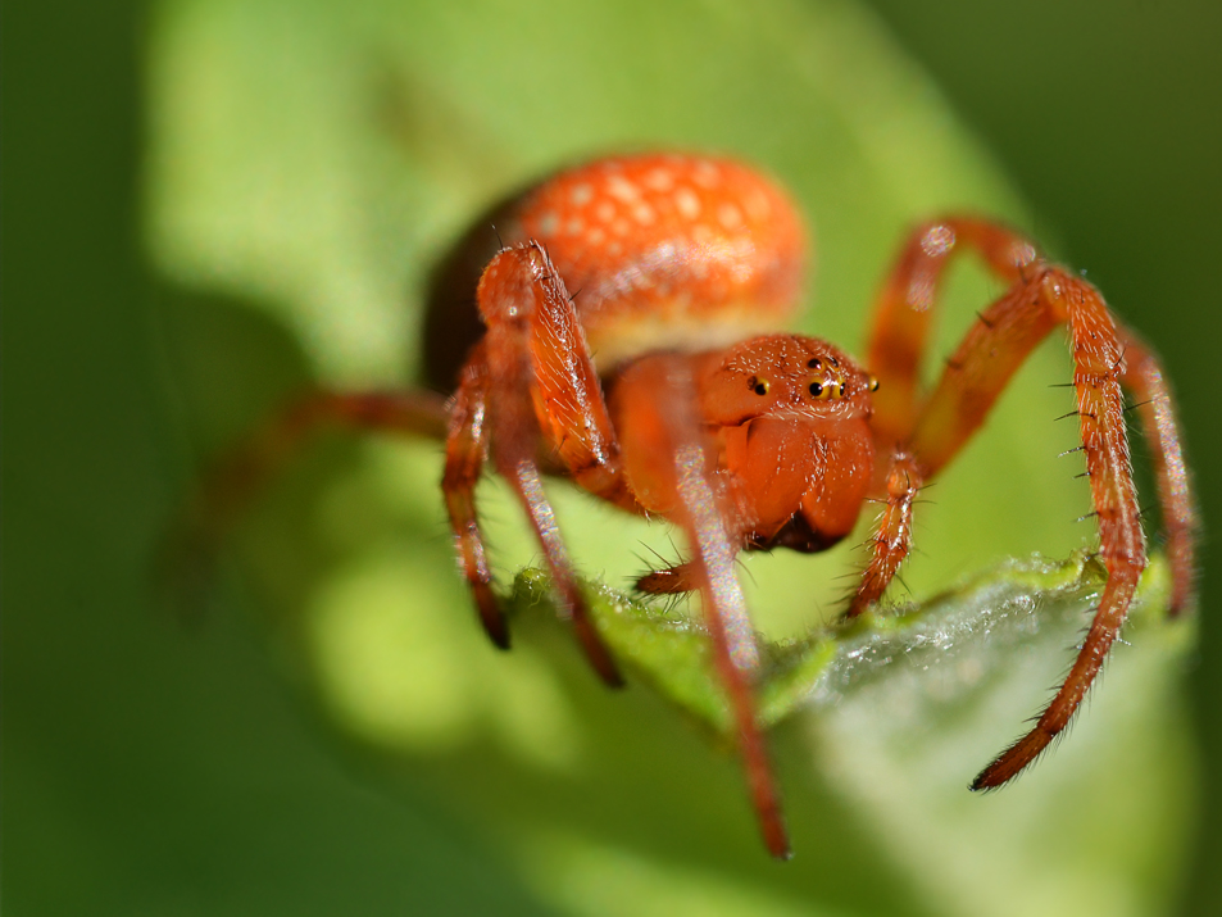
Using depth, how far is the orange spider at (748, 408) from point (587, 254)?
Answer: 5 millimetres.
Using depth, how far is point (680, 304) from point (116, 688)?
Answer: 12 millimetres.
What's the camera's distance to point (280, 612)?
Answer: 34 millimetres.
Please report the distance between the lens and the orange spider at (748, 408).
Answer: 37 millimetres.
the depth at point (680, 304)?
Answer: 42 millimetres.
